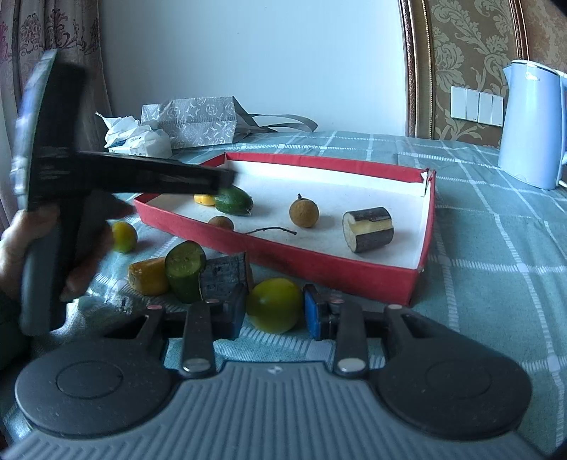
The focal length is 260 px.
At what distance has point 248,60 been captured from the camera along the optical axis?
29.41 inches

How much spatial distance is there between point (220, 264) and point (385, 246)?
5.56 inches

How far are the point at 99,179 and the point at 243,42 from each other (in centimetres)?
83.4

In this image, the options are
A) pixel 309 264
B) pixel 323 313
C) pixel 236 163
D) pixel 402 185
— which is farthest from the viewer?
pixel 236 163

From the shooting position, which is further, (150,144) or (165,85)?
(165,85)

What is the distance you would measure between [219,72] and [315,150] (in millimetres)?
564

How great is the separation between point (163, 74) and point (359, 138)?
32.20 inches

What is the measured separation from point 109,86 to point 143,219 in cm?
113.9

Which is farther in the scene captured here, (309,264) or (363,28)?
(363,28)

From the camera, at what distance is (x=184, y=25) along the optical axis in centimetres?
73.5

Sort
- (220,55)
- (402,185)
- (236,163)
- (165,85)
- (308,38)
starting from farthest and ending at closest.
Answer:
(165,85)
(220,55)
(308,38)
(236,163)
(402,185)

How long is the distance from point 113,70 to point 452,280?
1408 mm

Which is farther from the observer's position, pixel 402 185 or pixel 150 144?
pixel 150 144

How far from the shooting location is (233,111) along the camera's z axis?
1.857 ft

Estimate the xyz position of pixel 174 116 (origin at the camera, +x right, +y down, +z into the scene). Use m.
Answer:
(-0.251, -0.277, 0.602)

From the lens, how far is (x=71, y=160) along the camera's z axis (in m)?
0.10

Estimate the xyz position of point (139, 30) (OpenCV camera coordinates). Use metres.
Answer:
(-0.574, -0.832, 0.789)

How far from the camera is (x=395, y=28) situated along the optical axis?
53.3 cm

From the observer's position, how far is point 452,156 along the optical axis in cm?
42.7

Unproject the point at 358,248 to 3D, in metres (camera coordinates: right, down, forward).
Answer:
(0.069, 0.019, 0.207)

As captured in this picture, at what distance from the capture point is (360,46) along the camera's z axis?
1.986ft

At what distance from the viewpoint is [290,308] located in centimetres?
12.9

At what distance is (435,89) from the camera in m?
0.54
